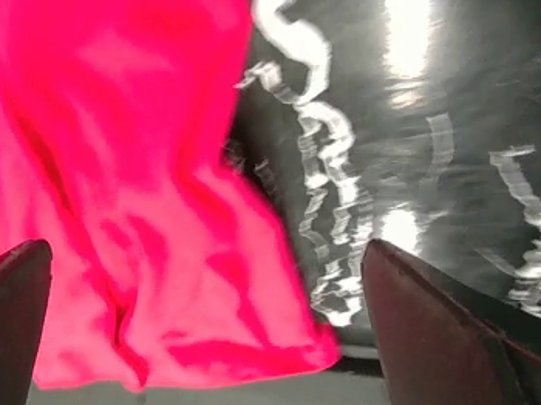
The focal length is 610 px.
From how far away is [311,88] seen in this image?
26.0 cm

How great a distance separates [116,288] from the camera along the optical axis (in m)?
0.352

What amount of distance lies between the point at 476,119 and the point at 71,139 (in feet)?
0.592

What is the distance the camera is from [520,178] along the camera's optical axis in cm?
27.1

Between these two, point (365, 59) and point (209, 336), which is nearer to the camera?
point (365, 59)

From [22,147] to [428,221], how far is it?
0.647 feet

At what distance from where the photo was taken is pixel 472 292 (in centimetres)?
11.3

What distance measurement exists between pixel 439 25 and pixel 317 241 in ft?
0.414

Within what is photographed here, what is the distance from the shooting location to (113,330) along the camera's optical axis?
370 millimetres

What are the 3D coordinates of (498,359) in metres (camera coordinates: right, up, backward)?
(0.031, -0.021, -0.086)

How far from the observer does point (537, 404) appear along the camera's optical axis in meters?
0.077

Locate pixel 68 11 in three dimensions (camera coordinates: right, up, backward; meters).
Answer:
(-0.081, 0.077, -0.234)

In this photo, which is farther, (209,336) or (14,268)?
(209,336)

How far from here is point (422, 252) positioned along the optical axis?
307 mm

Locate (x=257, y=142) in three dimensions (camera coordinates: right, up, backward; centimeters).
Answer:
(-0.7, 2.8, -28.2)

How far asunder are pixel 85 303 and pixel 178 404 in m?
0.117

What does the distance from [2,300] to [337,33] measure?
0.174 meters

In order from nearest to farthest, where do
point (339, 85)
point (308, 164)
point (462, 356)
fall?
point (462, 356)
point (339, 85)
point (308, 164)

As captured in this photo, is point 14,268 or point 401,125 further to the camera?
point 401,125

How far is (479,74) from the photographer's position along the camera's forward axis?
0.244 m

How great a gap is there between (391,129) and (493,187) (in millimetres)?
53

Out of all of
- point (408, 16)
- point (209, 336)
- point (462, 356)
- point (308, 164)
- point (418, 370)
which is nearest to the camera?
point (462, 356)

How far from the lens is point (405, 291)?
0.124 meters
